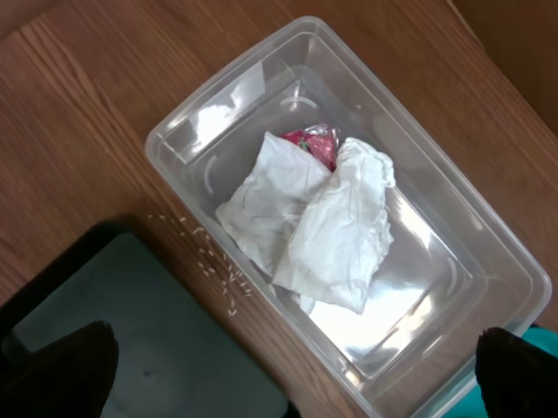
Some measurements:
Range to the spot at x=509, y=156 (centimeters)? 41.7 cm
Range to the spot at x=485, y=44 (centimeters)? 43.1 cm
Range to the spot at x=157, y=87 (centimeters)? 41.3 cm
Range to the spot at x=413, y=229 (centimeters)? 40.0 cm
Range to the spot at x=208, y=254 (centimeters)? 39.5 cm
